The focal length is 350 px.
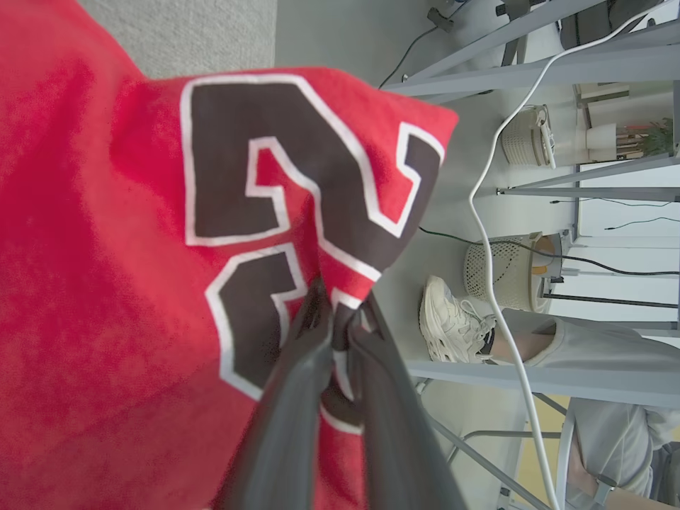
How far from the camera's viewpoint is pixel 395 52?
101.6 centimetres

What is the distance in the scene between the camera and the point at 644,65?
53.2cm

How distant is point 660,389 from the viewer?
56.9cm

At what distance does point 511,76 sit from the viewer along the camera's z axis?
633mm

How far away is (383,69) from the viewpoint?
969mm

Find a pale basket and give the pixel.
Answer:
(503, 273)

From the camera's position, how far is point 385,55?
3.201 ft

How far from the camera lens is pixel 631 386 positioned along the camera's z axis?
1.873ft
